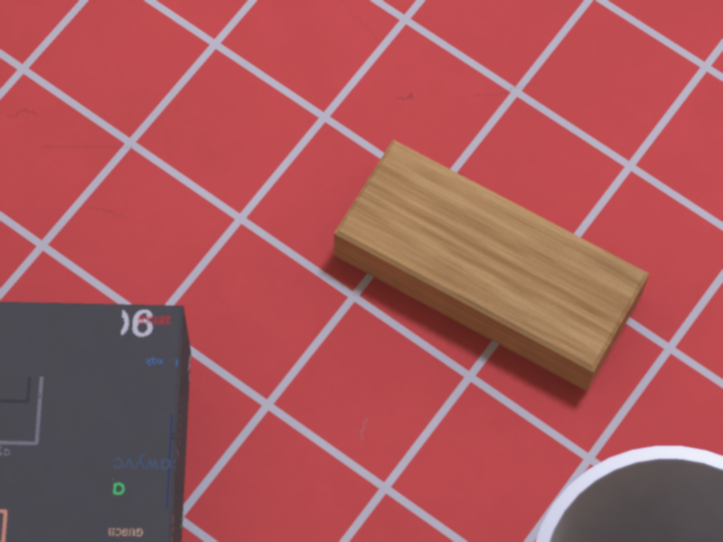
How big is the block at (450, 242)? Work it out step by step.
Real span ~ 8.3 cm
Edges: (359, 193), (619, 333)
Span in pixels = sqrt((619 - 359)**2 + (333 - 193)**2) = 295 px
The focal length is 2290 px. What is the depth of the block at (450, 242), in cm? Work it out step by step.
Depth = focal length * real span / span in pixels = 2290 * 8.3 / 295 = 64.4 cm
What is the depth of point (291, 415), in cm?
64.4
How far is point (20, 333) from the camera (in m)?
0.61
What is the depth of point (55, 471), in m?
0.60
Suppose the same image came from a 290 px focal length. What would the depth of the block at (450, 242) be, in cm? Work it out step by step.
Depth = focal length * real span / span in pixels = 290 * 8.3 / 295 = 8.2 cm
